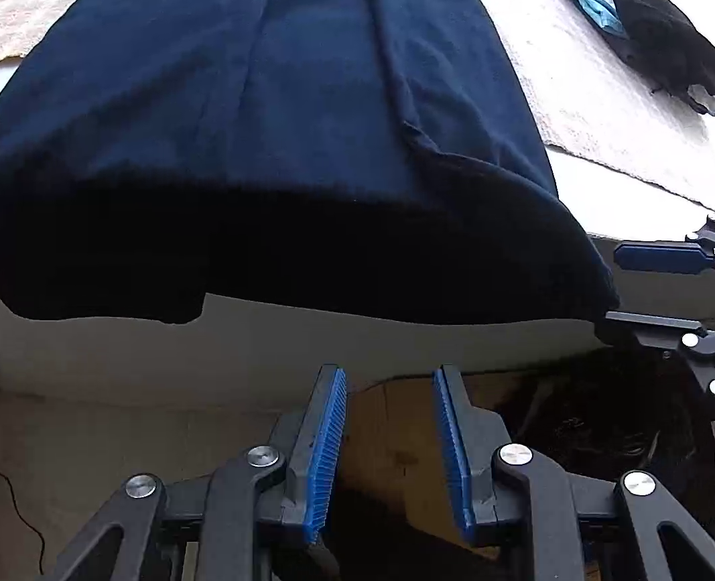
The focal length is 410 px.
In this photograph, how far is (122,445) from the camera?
0.70 meters

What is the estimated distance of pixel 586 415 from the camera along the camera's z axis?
1.936ft

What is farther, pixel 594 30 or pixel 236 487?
pixel 594 30

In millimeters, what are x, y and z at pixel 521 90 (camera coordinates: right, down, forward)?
(107, -132, 235)

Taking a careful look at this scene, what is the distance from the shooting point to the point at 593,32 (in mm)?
392

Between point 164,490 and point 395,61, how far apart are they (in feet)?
0.73

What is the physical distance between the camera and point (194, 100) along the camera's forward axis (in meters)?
0.16

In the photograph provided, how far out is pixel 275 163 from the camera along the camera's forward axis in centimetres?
16.2

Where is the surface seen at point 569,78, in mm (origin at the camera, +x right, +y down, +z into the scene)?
(182, -185, 292)

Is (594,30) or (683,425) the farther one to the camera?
(683,425)

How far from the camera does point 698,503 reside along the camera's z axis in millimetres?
521

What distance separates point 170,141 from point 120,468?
31.10 inches

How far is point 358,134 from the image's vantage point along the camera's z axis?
7.04 inches

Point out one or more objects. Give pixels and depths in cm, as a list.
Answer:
- navy garment [291,81]: 18.0 cm

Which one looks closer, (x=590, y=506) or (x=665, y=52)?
(x=590, y=506)

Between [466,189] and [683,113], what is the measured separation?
50.9cm

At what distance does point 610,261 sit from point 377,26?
0.22 meters

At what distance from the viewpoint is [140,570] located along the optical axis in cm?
4.8
